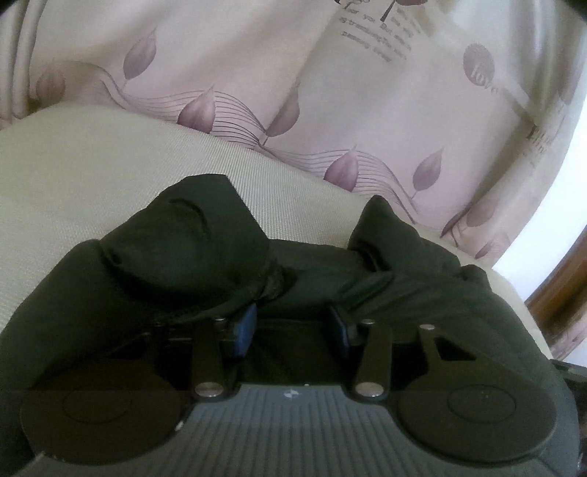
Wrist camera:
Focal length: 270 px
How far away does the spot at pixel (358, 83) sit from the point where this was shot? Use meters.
About 0.322 m.

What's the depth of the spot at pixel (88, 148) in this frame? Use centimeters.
22.5 cm or so.

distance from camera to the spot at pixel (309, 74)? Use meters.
Somewhere near 0.313 m.

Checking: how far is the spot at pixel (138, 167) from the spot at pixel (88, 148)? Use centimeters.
Roughly 7.3 cm in a straight line.

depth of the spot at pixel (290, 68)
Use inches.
The spot at pixel (290, 68) sits about 12.7 in away.

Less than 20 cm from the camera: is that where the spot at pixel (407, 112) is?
No

